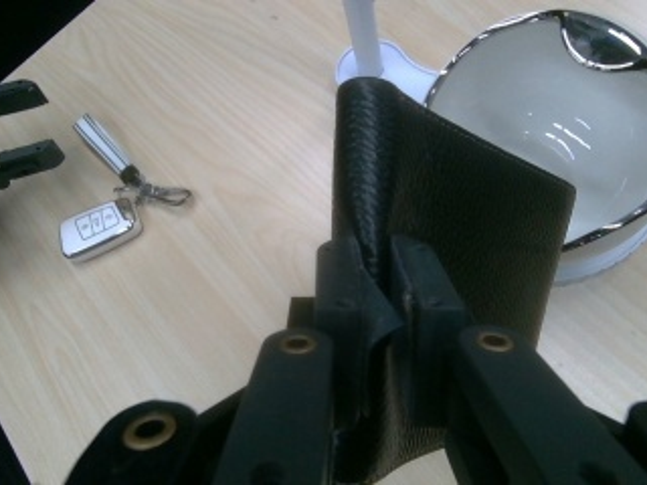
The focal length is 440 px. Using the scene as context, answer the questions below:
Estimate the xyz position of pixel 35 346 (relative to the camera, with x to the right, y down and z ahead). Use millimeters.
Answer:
(-232, 84, 356)

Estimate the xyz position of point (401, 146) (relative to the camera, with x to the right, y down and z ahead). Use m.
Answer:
(0.022, -0.027, 0.123)

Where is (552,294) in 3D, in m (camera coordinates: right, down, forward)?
(0.147, 0.033, 0.277)

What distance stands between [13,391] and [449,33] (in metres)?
0.452

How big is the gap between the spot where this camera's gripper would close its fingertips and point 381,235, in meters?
0.010

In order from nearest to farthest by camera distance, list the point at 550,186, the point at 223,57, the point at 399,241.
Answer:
the point at 399,241 → the point at 550,186 → the point at 223,57

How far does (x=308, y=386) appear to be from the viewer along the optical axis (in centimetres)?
6.2

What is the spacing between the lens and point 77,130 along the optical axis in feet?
1.284

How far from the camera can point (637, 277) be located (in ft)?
0.885

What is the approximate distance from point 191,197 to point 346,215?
10.85 inches

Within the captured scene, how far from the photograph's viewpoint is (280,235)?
33.6 cm

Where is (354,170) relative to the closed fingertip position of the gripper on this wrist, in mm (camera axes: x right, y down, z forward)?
(-2, -26, 5)

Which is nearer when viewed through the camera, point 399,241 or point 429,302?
point 429,302

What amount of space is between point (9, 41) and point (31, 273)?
14.70 inches

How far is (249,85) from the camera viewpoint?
38.9 centimetres

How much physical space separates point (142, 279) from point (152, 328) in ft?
0.136

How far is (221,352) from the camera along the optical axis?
0.317 metres

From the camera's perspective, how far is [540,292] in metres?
0.179

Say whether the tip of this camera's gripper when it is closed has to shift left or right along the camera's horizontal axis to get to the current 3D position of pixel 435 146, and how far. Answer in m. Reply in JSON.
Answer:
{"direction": "right", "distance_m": 0.023}

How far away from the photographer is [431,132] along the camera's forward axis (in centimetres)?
12.9

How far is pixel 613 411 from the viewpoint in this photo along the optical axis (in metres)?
0.249

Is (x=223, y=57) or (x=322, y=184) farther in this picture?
(x=223, y=57)

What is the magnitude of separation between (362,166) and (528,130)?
0.658 ft

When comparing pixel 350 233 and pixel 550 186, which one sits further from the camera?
pixel 550 186

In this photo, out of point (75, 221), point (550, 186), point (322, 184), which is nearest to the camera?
point (550, 186)

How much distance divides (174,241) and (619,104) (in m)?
0.311

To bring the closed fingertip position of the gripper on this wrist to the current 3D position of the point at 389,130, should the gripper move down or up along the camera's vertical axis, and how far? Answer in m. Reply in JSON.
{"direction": "up", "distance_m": 0.037}
